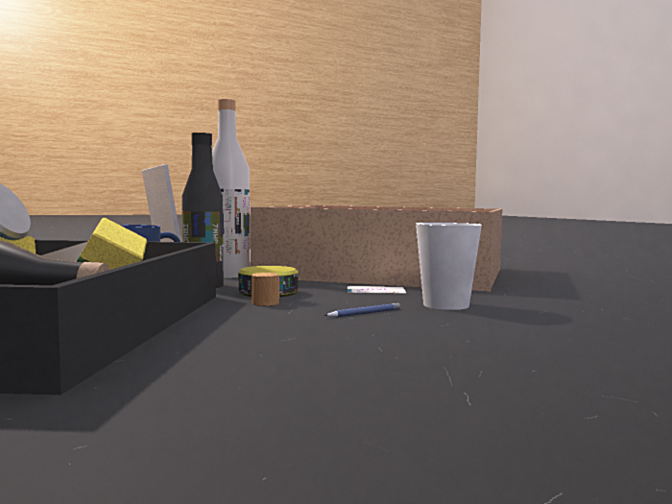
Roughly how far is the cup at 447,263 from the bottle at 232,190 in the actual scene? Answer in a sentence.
The direct distance between the cup at 447,263 and the bottle at 232,190 works out to 42.7cm.

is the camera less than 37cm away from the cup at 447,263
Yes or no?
No.

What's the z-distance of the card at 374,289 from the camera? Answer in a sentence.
Looking through the camera, the card at 374,289 is about 87.9cm away.

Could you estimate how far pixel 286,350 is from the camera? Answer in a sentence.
In camera coordinates, pixel 286,350 has a depth of 52.8cm.

